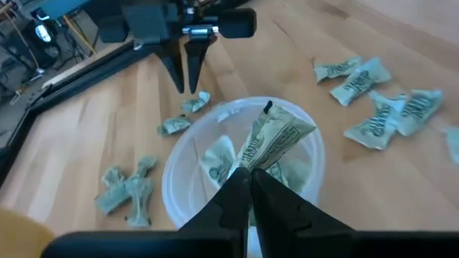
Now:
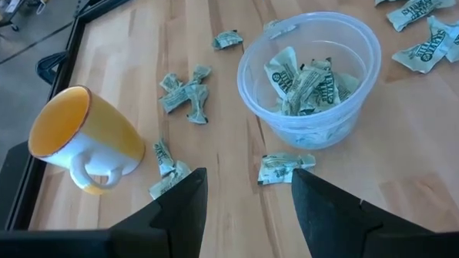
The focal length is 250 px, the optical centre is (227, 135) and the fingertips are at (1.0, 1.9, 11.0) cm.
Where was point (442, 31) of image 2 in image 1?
[386, 105]
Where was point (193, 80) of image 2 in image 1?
[137, 173]
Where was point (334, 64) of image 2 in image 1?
[278, 152]
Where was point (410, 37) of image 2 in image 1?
[357, 112]
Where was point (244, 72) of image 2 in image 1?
[173, 169]
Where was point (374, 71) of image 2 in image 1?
[320, 155]
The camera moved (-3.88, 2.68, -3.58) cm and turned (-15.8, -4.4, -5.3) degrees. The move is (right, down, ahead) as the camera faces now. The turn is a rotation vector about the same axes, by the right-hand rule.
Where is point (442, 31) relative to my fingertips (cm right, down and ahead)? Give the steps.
Match in image 1: (386, 105)
Lens distortion: small, but the point shifts too little to triangulate reliably
Depth ≈ 22.6 cm
Right of the camera ≈ 19.7 cm
Down from the camera ≈ -9.6 cm
From the fingertips = (right, down, depth) − fingertips = (19.7, -9.6, 22.6) − (1.0, 1.9, 11.0) = (18.7, -11.5, 11.6) cm
Between the fingers? no
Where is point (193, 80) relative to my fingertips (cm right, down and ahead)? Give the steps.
Match in image 1: (137, 173)
Lens distortion: small
With the camera's turn undone = (137, 173) rotated by (15.8, 4.4, 5.3) degrees = (158, 96)
Disparity in x = 158 − 193 = -35 px
Pixels from centre = 158 − 227 = -69 px
Depth = (focal length × move right − pixels from centre × move ahead) / disparity = (250 × (-3.88) − (-69) × (-3.58)) / (-35) = (-970 − 247.02) / (-35) = -1217.02 / (-35) = 34.8 cm
Right of the camera = (x − centre x) × depth / focal length = (193 − 227) × 34.8 / 250 = -4.7 cm
Down from the camera = (y − centre y) × depth / focal length = (80 − 135) × 34.8 / 250 = -7.7 cm
From the fingertips = (right, down, depth) − fingertips = (-4.7, -7.7, 34.8) − (1.0, 1.9, 11.0) = (-5.7, -9.6, 23.8) cm
Between the fingers? no
